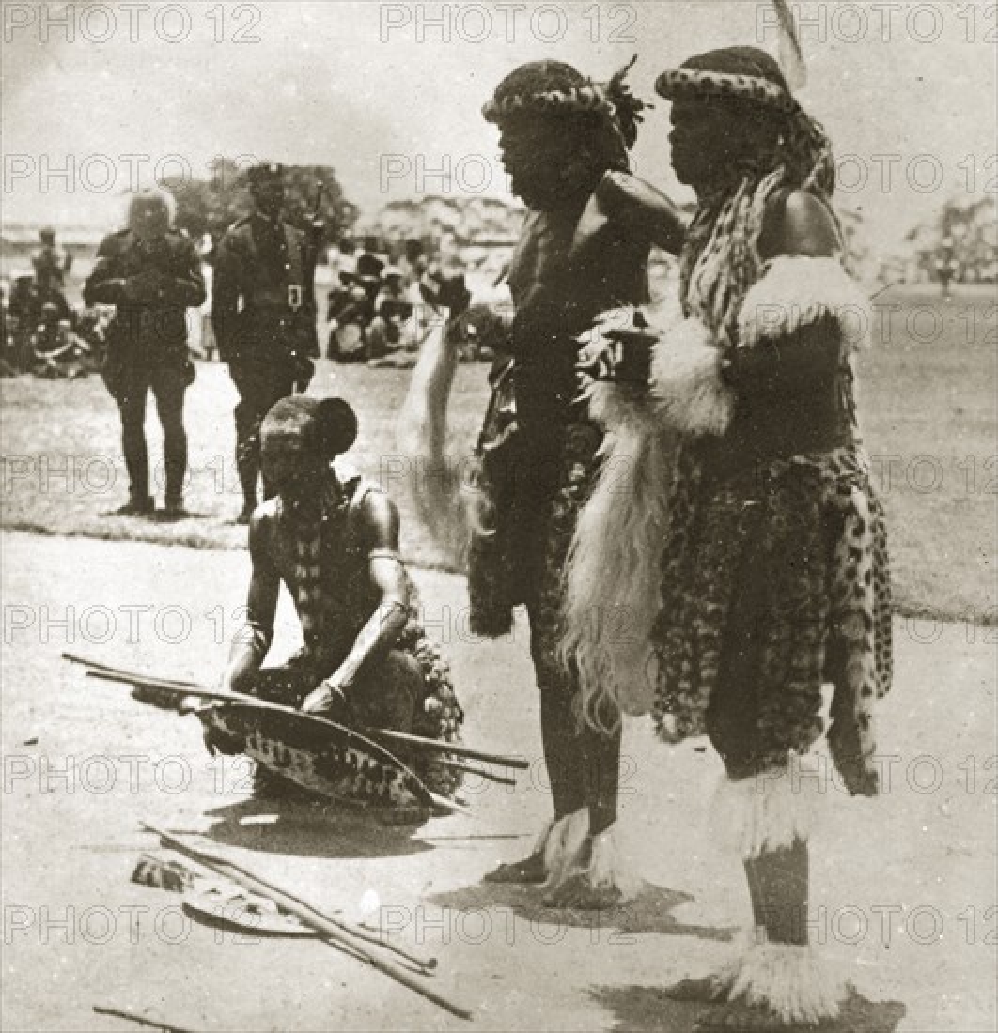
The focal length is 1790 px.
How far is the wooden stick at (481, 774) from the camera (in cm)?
480.9
